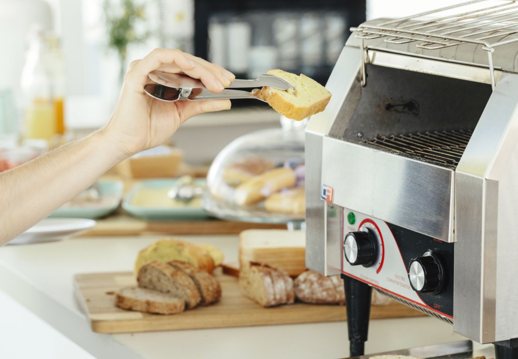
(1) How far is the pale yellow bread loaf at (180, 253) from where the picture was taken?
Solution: That's 203.4 cm.
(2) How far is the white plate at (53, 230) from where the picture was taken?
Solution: That's 206.1 cm.
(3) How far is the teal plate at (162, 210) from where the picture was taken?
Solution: That's 239.6 cm.
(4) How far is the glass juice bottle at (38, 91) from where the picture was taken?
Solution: That's 307.3 cm.
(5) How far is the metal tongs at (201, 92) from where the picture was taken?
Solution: That's 158.7 cm.
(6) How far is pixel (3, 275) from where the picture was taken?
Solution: That's 210.4 cm.
